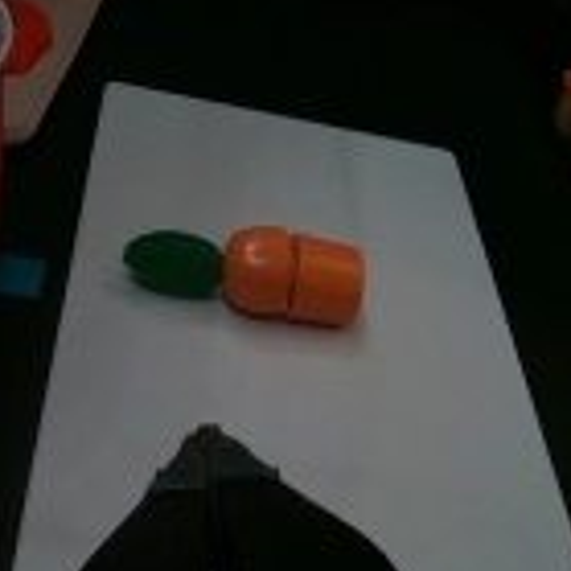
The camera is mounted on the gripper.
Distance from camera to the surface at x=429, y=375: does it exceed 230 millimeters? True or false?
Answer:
true
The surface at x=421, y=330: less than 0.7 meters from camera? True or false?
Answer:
true
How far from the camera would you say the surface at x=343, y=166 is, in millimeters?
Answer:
about 501 millimeters
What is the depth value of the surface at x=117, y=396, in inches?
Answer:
about 12.8 inches
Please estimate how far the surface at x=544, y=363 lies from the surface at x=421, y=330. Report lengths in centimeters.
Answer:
about 8.0 centimeters
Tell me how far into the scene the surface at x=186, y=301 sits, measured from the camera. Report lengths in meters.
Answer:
about 0.378 meters
